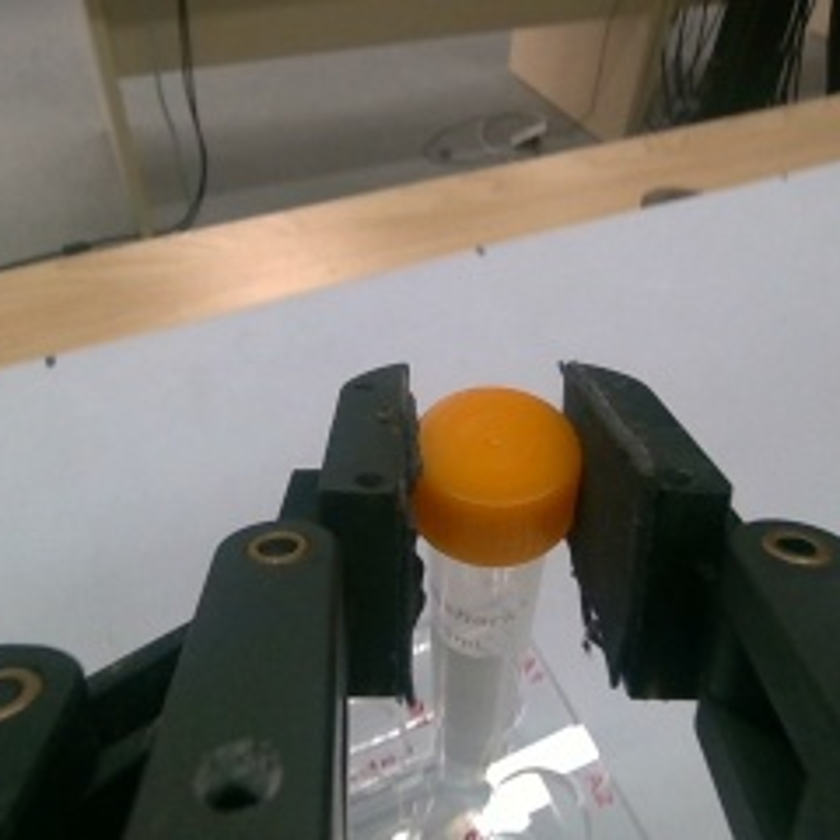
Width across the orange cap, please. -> That'd be about 19 millimetres.
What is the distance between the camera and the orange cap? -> Close to 95 millimetres.
